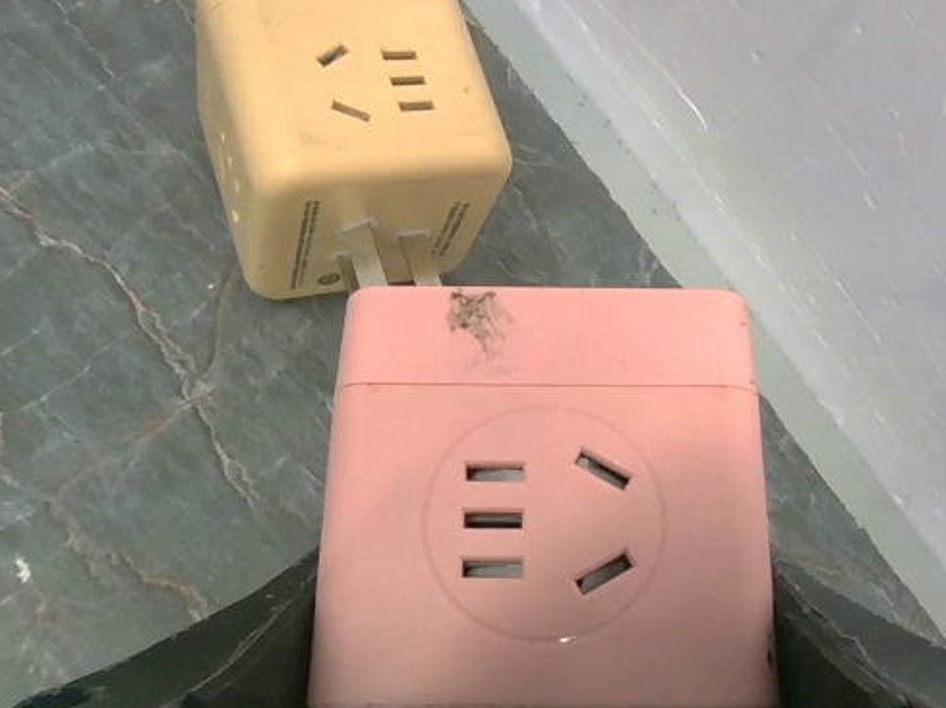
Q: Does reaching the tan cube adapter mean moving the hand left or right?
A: Hmm, left.
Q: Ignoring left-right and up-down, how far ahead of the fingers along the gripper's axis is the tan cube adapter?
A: Approx. 7.4 centimeters.
